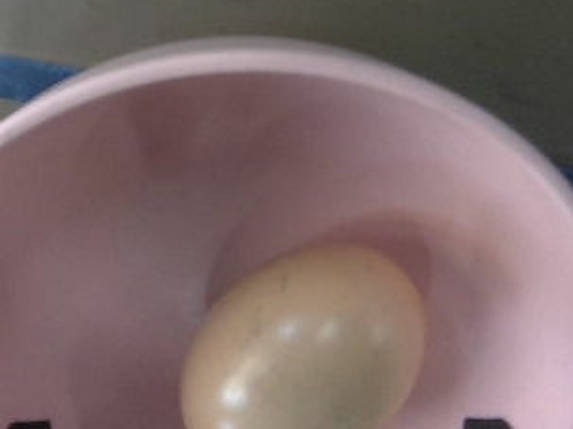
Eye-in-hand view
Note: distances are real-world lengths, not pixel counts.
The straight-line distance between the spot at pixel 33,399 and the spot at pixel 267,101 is 3 in.
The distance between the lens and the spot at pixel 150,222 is 7 in.
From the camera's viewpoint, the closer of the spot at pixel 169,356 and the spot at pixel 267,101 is the spot at pixel 267,101.
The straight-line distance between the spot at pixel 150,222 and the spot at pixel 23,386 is 2 in.
